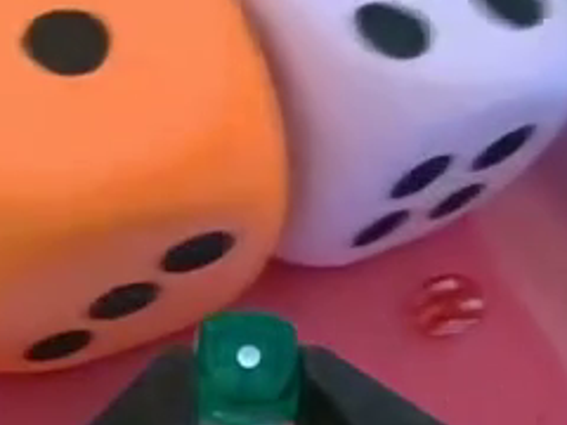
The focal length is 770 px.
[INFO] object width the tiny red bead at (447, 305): 22 millimeters.
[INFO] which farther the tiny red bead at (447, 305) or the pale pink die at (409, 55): The tiny red bead.
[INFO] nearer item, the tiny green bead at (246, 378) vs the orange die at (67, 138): The tiny green bead.
